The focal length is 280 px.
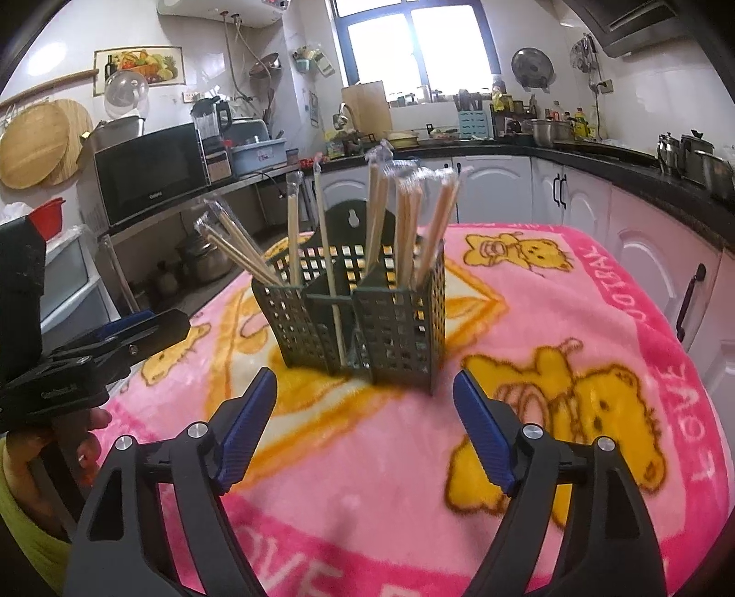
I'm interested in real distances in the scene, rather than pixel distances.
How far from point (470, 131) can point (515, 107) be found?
360mm

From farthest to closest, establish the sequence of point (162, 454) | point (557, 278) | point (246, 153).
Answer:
1. point (246, 153)
2. point (557, 278)
3. point (162, 454)

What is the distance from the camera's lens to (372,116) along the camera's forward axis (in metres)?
1.649

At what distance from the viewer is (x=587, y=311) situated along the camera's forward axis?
0.271 meters

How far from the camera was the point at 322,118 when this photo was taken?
1.772 m

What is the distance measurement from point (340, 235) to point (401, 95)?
193.6cm

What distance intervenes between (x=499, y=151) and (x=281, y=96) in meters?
1.433

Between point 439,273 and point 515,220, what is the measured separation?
1320 mm

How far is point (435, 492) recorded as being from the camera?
0.163 metres

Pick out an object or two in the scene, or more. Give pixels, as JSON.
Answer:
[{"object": "pink cartoon-bear blanket", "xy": [597, 413]}]

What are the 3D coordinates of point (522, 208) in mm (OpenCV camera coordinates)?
(802, -475, 1215)

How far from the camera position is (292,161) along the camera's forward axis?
148.9 cm

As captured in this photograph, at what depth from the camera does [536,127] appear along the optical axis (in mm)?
1016

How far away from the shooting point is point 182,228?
3.814ft

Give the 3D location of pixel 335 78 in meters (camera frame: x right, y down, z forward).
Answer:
(-0.218, -1.636, 1.586)

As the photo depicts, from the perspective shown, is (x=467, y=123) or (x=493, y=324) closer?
(x=493, y=324)

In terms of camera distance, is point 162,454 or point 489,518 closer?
point 162,454

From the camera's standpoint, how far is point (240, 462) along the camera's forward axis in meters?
0.075
